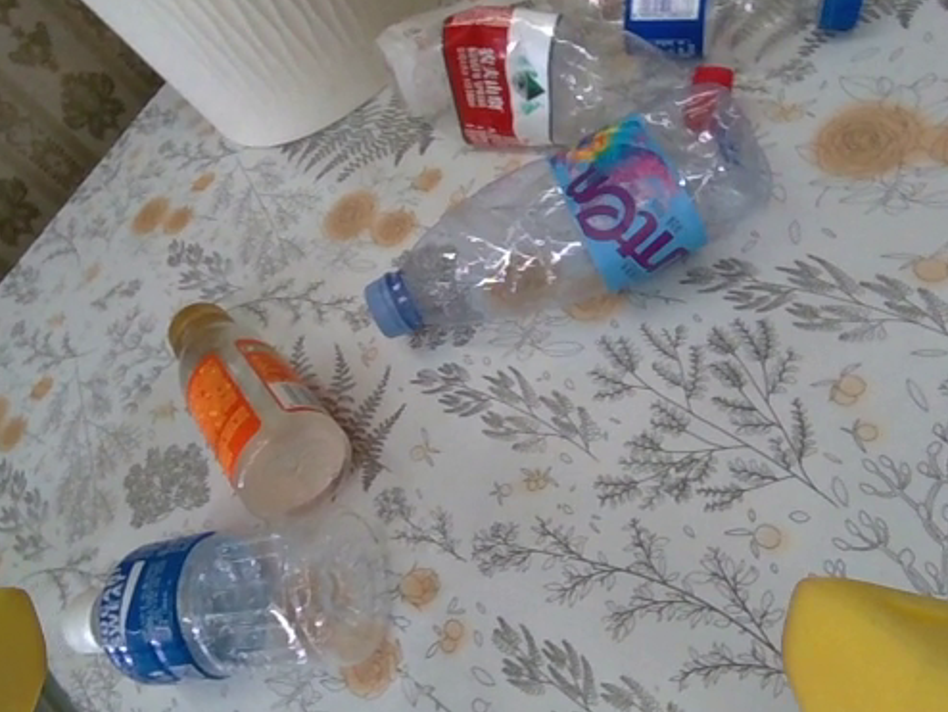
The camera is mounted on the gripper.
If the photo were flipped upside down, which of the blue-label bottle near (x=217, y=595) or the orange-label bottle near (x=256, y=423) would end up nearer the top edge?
The blue-label bottle.
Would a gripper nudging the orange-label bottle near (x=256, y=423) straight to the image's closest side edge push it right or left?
Left.
